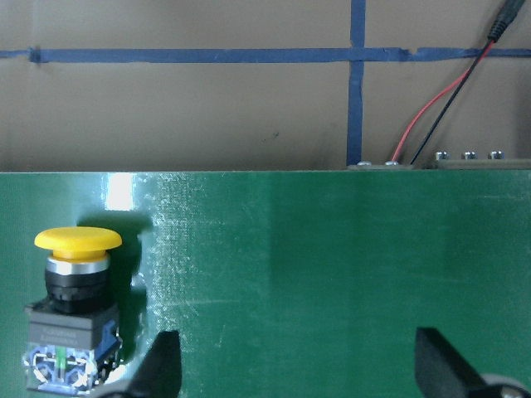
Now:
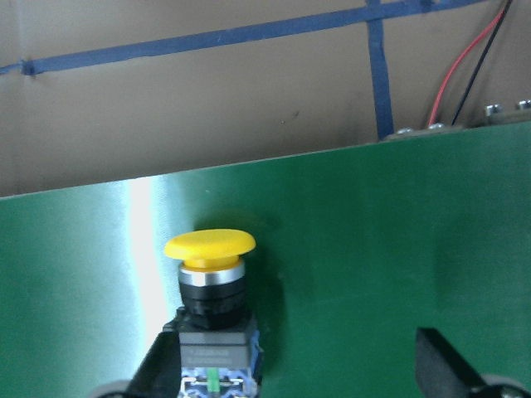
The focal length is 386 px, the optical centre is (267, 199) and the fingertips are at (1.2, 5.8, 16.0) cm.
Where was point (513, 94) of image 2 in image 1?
[471, 144]
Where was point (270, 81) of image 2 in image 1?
[256, 102]
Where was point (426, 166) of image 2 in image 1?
[378, 196]
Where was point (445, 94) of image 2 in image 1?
[410, 135]
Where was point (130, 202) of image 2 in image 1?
[108, 194]
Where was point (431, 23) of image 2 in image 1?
[406, 71]
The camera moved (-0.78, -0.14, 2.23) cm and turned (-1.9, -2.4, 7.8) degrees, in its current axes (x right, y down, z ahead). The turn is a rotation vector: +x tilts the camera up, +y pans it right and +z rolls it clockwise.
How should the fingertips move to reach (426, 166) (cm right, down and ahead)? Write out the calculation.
In image 1: (378, 196)
Lens distortion: small
Corrected for the turn = (378, 196) rotated by (1.9, 2.4, -7.8) degrees = (394, 167)
Parallax in x = 394 − 426 = -32 px
Pixels from centre = 394 − 267 = 127 px
Depth = (focal length × move right − pixels from centre × move ahead) / parallax = (386 × (-0.78) − 127 × 2.23) / (-32) = (-301.08 − 283.21) / (-32) = -584.29 / (-32) = 18.3 cm
Right of the camera = (x − centre x) × depth / focal length = (426 − 267) × 18.3 / 386 = 7.5 cm
Down from the camera = (y − centre y) × depth / focal length = (166 − 199) × 18.3 / 386 = -1.6 cm
Offset = (right, down, depth) − fingertips = (7.5, -1.6, 18.3) − (1.2, 5.8, 16.0) = (6.3, -7.4, 2.3) cm
Would closing now pinch that exact spot? no
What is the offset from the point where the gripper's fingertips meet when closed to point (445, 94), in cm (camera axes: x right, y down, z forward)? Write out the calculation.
In image 1: (410, 135)
Lens distortion: small
Corrected for the turn = (410, 135) rotated by (1.9, 2.4, -7.8) degrees = (419, 100)
Parallax in x = 419 − 445 = -26 px
Pixels from centre = 419 − 267 = 152 px
Depth = (focal length × move right − pixels from centre × move ahead) / parallax = (386 × (-0.78) − 152 × 2.23) / (-26) = (-301.08 − 338.96) / (-26) = -640.04 / (-26) = 24.6 cm
Right of the camera = (x − centre x) × depth / focal length = (445 − 267) × 24.6 / 386 = 11.3 cm
Down from the camera = (y − centre y) × depth / focal length = (94 − 199) × 24.6 / 386 = -6.7 cm
Offset = (right, down, depth) − fingertips = (11.3, -6.7, 24.6) − (1.2, 5.8, 16.0) = (10.1, -12.5, 8.6) cm
Would closing now pinch that exact spot? no
